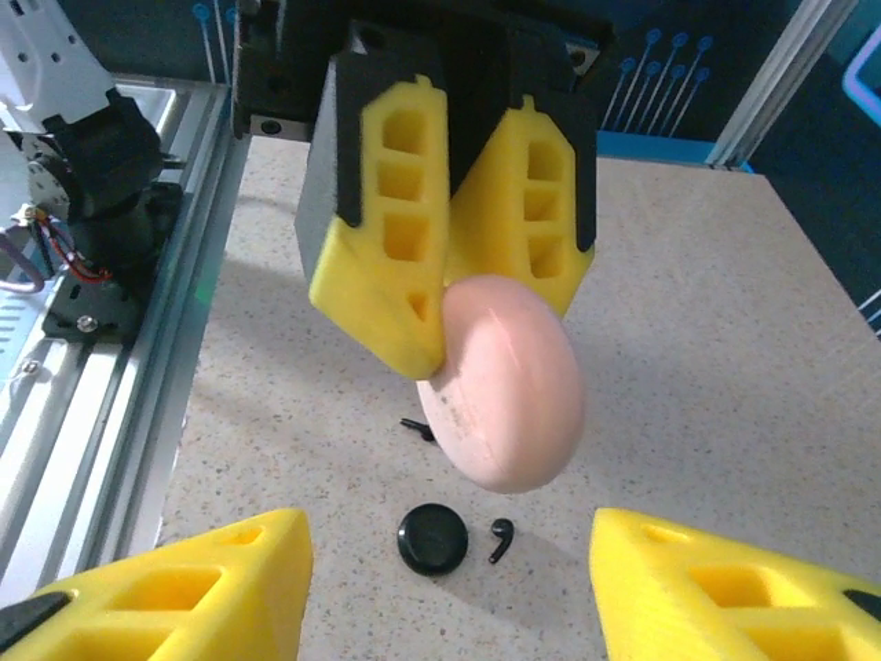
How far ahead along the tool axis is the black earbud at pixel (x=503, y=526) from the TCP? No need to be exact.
Around 22 cm
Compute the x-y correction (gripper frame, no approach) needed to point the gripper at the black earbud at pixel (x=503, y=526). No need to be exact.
4 cm right; 22 cm down
